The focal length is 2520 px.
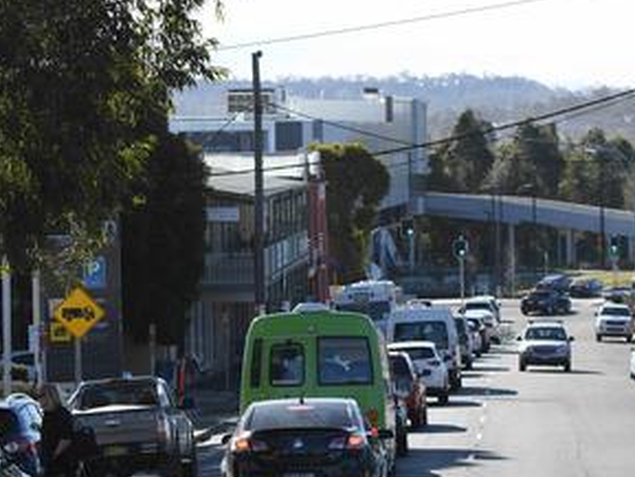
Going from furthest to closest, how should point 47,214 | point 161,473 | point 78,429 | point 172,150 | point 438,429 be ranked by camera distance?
point 172,150 → point 438,429 → point 161,473 → point 47,214 → point 78,429

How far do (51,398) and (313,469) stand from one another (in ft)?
13.0

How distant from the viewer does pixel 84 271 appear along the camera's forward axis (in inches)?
1680

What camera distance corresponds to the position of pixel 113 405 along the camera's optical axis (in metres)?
38.9

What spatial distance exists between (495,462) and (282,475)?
50.2ft

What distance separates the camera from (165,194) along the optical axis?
70.9 m

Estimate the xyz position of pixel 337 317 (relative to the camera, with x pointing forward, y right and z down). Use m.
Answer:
(38.20, 0.30, 1.20)

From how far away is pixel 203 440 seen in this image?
185ft

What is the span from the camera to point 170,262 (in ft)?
236

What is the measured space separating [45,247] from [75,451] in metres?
8.05

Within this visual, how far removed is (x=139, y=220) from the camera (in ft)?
231

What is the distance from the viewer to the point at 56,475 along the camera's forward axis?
26.2m

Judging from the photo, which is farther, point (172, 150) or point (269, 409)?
point (172, 150)

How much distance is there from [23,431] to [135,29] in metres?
5.16

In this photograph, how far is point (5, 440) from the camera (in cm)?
3074

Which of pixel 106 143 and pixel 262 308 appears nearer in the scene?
pixel 106 143

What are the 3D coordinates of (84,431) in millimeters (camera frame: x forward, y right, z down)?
(27318, -2501, 2080)

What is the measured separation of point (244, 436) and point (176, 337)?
44.0 metres

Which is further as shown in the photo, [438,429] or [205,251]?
[205,251]

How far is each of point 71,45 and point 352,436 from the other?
586 centimetres

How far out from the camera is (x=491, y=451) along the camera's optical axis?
1864 inches

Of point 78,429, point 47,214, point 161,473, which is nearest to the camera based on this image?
point 78,429

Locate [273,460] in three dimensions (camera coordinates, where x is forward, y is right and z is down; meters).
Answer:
(29.04, -0.50, 2.55)
